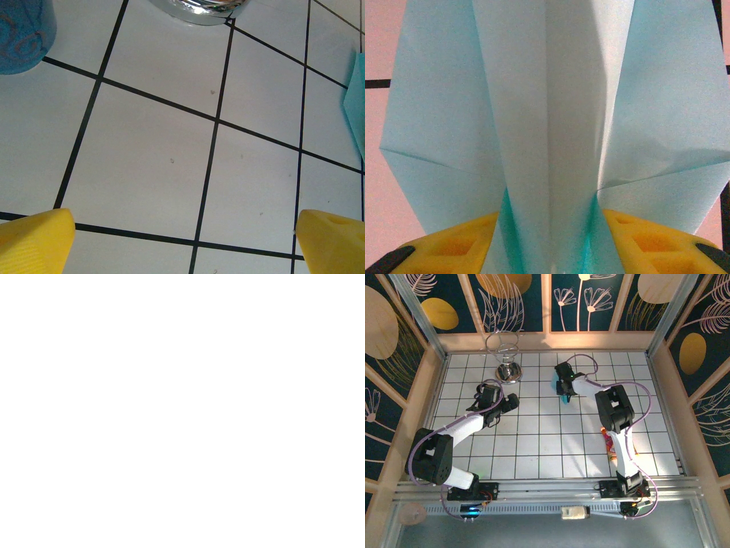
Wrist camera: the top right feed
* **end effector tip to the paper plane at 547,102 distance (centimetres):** 5
